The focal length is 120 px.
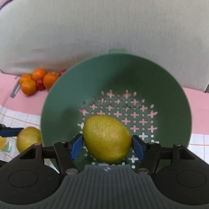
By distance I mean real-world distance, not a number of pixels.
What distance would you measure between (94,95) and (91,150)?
0.107 m

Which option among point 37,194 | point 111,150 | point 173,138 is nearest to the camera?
point 37,194

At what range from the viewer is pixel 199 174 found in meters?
0.040

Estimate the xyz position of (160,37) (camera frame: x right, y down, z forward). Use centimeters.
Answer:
(10.1, -12.4, 17.7)

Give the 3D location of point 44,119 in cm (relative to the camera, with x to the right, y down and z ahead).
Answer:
(-7.3, 1.7, 13.5)

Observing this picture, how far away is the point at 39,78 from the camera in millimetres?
250

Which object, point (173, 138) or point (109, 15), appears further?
point (109, 15)

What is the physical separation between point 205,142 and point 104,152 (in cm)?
16.9

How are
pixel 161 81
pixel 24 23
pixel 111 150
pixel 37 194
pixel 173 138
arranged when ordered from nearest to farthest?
pixel 37 194
pixel 111 150
pixel 173 138
pixel 161 81
pixel 24 23

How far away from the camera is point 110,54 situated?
0.170m

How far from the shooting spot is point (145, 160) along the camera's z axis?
6.6 centimetres

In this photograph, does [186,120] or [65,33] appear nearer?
[186,120]

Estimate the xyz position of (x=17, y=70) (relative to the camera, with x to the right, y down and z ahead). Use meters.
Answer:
(-0.278, -0.112, 0.301)

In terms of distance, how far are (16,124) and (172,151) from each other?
0.279 meters

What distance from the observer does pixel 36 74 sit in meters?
0.251

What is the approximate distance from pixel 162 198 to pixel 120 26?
23.5cm

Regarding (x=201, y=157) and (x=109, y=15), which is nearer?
(x=201, y=157)

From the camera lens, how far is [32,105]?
0.754 feet

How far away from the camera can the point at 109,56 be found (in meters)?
0.172

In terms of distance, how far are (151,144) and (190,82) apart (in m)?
0.209

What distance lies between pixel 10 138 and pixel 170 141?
0.297 meters

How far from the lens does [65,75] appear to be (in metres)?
0.156

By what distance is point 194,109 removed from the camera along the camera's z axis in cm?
17.5
